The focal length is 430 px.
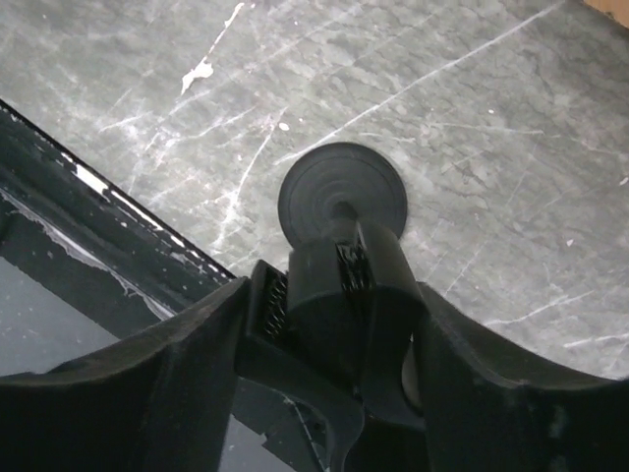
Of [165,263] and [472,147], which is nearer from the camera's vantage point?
[472,147]

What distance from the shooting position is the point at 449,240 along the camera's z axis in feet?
1.206

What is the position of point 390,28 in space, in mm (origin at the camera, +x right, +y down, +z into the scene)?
(61, -166, 334)

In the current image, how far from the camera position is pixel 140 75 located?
364 millimetres

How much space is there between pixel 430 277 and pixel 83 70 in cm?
34.7

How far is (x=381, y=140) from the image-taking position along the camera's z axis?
35.5 cm

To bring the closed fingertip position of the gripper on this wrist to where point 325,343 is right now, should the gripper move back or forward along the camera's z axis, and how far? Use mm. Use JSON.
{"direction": "back", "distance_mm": 30}

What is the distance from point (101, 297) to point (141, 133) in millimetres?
157

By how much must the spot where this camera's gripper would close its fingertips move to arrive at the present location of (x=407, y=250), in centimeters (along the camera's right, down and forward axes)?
(7.7, -0.5, 22.4)

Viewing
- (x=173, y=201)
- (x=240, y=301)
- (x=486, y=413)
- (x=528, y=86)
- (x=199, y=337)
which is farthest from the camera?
(x=173, y=201)

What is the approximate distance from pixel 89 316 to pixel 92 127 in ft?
0.571

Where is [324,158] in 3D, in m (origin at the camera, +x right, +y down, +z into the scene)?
(0.009, -0.065, 0.360)

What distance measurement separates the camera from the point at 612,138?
1.096ft

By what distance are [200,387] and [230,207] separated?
294 millimetres

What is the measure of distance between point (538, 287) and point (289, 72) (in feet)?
0.938

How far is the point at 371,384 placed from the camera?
12.3cm

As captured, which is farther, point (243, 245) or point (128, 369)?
point (243, 245)

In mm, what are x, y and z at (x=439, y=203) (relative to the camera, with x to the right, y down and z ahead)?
(108, -28, 361)

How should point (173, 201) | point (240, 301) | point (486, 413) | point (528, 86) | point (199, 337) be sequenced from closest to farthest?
point (486, 413) → point (199, 337) → point (240, 301) → point (528, 86) → point (173, 201)

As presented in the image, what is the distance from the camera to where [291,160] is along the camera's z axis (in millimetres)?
367

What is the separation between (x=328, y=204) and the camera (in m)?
0.359

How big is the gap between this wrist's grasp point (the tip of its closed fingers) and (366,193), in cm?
21.5

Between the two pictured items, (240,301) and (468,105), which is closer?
(240,301)

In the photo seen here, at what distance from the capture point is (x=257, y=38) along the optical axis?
1.140 feet

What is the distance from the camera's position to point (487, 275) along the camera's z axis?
0.371 metres

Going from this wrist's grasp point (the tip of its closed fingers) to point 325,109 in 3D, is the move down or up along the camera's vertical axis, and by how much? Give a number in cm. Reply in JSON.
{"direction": "up", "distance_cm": 12.3}

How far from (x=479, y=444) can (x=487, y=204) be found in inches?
12.66
